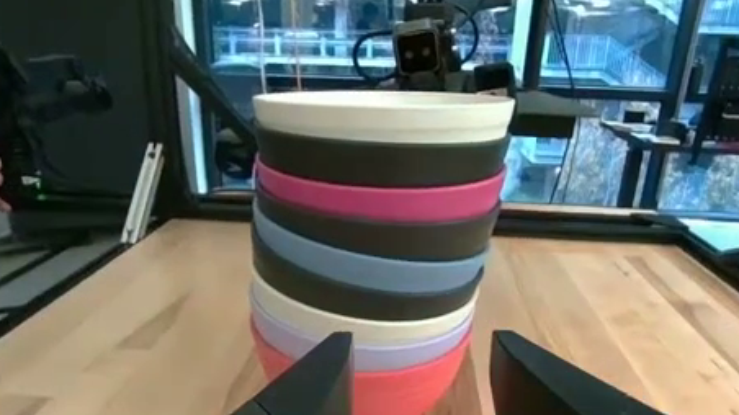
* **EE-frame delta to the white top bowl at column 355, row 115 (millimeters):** left by 22, up by 33, forward by 158
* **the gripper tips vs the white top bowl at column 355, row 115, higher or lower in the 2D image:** lower
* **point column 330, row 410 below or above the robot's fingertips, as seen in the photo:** below
